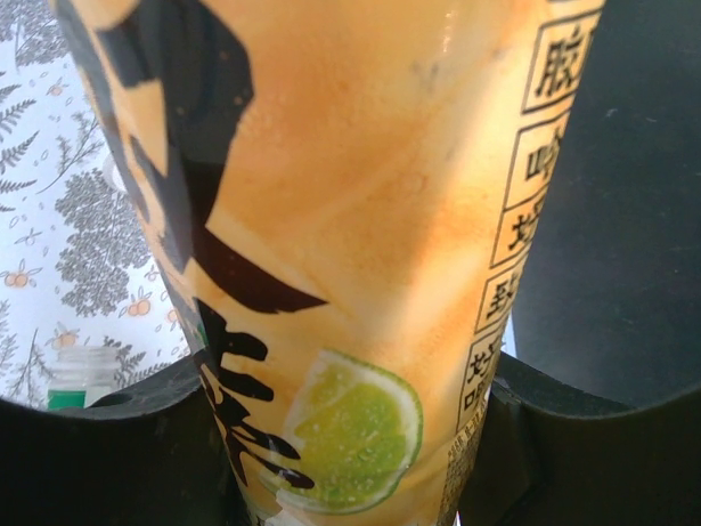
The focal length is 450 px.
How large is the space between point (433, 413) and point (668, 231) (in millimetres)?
429

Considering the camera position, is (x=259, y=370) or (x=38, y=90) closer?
(x=259, y=370)

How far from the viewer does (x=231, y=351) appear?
0.063 m

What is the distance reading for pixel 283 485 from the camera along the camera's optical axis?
77mm

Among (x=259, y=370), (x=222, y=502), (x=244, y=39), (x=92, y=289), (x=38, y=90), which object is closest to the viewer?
(x=244, y=39)

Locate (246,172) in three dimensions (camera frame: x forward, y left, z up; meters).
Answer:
(0.046, 0.011, 0.009)

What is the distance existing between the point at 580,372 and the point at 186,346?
0.318 metres

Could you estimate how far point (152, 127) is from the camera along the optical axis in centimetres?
4.7

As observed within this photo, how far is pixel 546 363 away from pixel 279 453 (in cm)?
34.2

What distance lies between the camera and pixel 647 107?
0.421 meters

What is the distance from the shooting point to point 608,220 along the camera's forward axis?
1.291ft

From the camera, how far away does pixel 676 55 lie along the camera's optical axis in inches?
17.16

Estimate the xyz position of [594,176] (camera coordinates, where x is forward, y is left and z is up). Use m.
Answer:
(0.401, -0.221, 0.079)

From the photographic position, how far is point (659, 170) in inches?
16.04

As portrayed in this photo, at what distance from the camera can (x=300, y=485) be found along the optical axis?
7.5 cm

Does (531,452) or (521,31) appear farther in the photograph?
(531,452)

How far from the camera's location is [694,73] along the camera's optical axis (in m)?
0.433

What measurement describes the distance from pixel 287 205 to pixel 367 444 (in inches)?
1.58

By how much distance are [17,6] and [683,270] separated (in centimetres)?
63.2

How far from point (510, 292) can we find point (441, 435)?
2.7 cm

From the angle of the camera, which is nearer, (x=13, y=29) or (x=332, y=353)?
(x=332, y=353)

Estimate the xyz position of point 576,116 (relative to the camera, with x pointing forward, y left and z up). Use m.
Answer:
(0.412, -0.210, 0.136)

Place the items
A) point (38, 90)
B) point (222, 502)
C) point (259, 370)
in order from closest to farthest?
point (259, 370)
point (222, 502)
point (38, 90)
